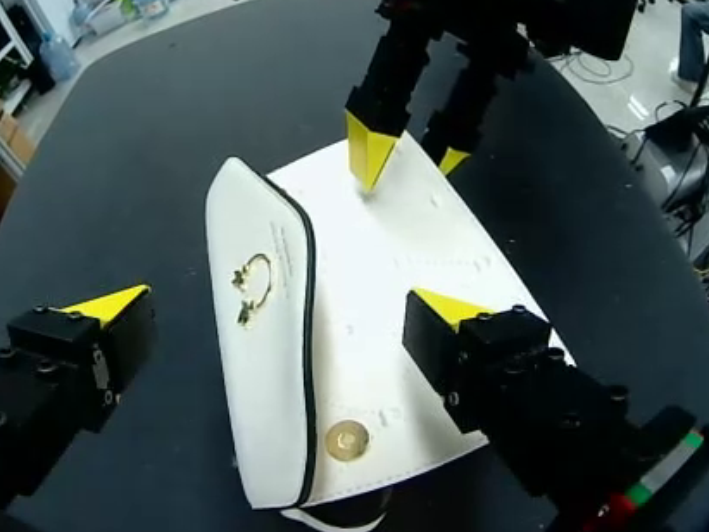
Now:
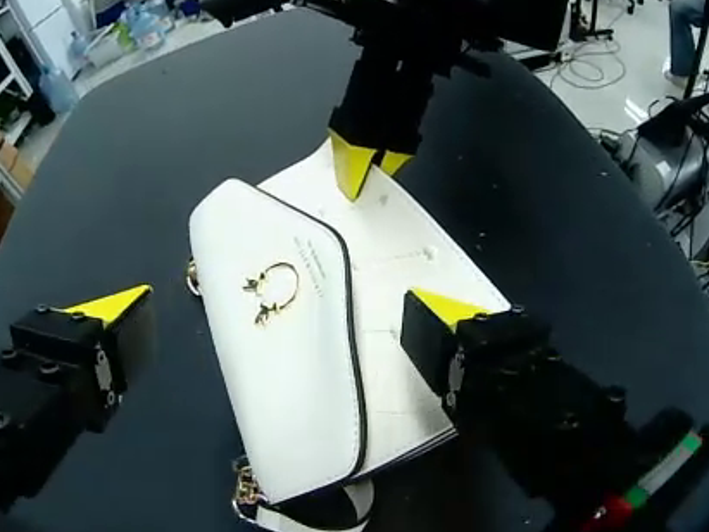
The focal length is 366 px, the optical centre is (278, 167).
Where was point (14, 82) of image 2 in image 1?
[14, 49]
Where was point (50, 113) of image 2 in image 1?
[51, 81]
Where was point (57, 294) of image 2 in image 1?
[58, 279]
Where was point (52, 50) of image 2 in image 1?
[54, 18]
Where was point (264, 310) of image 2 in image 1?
moved
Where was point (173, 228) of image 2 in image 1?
[184, 209]
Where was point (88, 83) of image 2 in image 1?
[90, 52]
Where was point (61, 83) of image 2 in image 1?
[62, 51]
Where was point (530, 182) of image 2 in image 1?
[559, 188]
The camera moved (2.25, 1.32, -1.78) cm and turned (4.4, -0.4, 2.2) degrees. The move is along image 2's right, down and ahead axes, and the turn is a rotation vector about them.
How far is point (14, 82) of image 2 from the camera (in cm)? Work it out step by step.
Match in image 1: (14, 49)
Lens distortion: too large to triangulate
Depth by eye ≈ 298.1 cm
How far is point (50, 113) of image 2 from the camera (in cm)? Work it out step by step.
Match in image 1: (51, 81)
Lens distortion: too large to triangulate
Depth by eye ≈ 315.8 cm
